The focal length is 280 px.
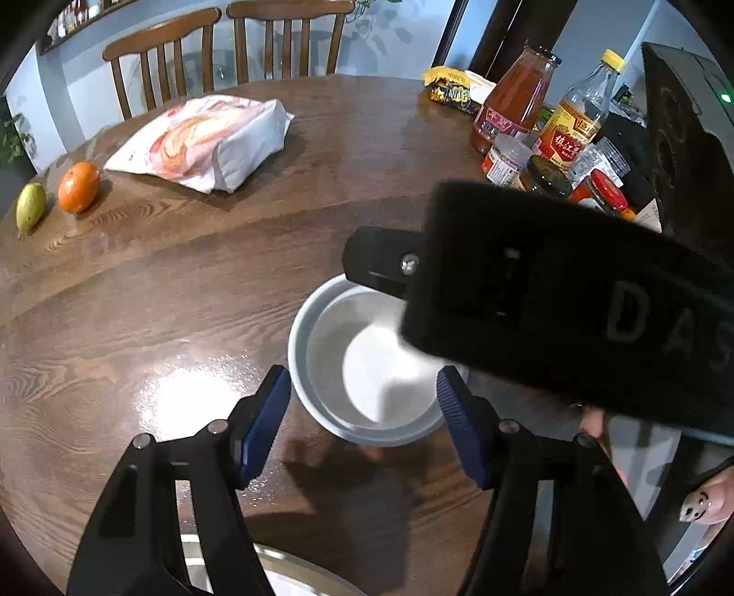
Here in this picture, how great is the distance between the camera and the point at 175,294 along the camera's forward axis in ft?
0.559

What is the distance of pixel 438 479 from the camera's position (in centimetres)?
15.1

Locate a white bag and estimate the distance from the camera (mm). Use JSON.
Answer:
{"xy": [201, 141], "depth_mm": 167}

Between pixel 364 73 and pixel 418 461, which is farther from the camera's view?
pixel 364 73

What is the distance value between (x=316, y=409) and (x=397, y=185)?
0.221 meters

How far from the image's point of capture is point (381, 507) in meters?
0.138

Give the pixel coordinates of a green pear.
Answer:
(30,206)

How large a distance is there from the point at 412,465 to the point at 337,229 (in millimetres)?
182

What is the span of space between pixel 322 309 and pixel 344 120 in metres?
0.280

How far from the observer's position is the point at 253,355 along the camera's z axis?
6.50 inches

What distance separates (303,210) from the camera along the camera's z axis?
0.222 metres

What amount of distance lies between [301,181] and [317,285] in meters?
0.110

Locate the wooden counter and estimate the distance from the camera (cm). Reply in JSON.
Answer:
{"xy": [182, 284], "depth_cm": 17.4}

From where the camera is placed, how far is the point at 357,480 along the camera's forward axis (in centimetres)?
14.4

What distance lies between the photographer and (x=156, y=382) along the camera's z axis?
142 mm

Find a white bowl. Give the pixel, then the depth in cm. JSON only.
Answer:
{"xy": [367, 366], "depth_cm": 16.9}

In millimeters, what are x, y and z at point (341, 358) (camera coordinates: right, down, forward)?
(-16, 36, 168)

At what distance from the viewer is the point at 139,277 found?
0.552ft

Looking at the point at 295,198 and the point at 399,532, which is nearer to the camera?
the point at 399,532

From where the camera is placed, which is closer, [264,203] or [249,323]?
[249,323]

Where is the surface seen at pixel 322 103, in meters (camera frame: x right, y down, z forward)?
(-0.062, -0.264, 0.310)
